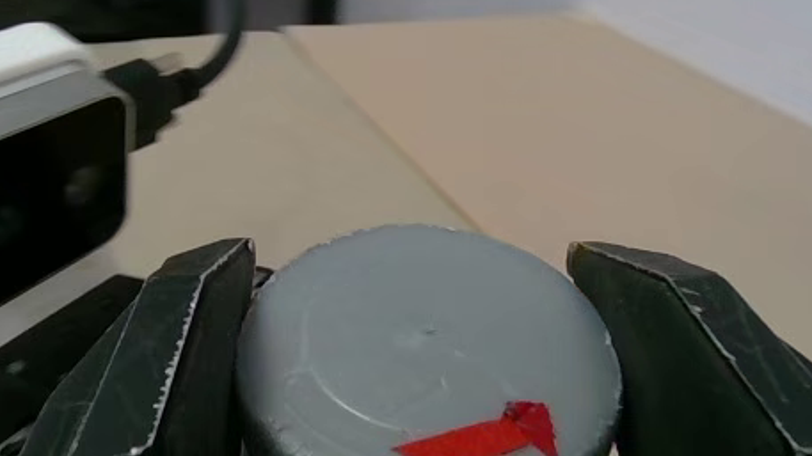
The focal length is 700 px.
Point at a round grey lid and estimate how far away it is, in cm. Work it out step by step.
Location: (423, 350)
Endpoints: (239, 368), (613, 436)
Apparent size = sqrt((613 - 239)^2 + (436 - 368)^2) = 380 px
Actual size: about 4.1 cm
Distance from the camera = focal length * actual size / apparent size = 700 * 4.1 / 380 = 7.6 cm
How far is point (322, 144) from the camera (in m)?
0.482
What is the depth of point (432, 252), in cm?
9.4
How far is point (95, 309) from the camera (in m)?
0.154
